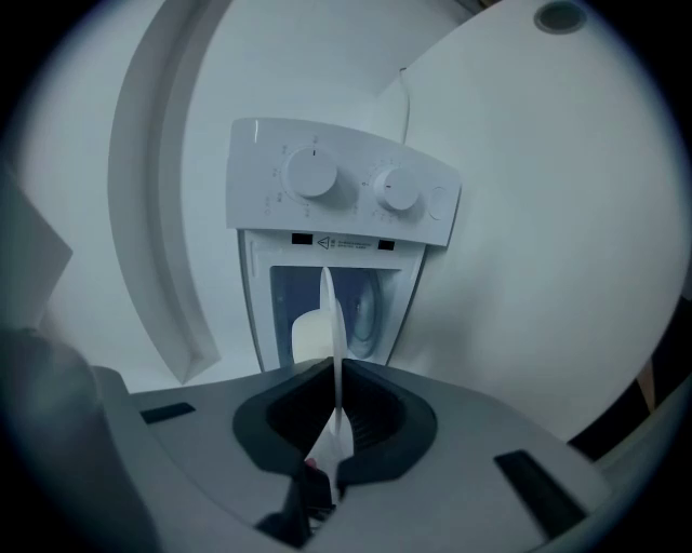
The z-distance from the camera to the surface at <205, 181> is 343 mm.
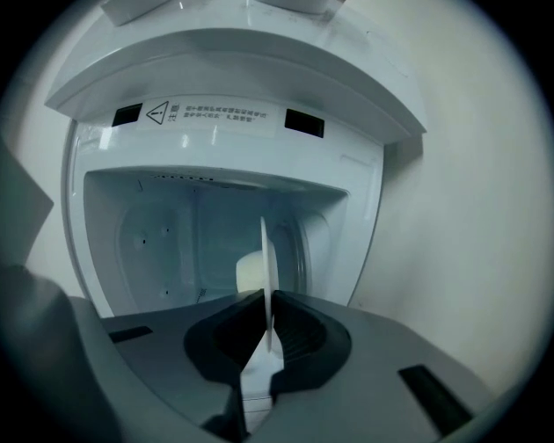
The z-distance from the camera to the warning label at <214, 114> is 50 mm.
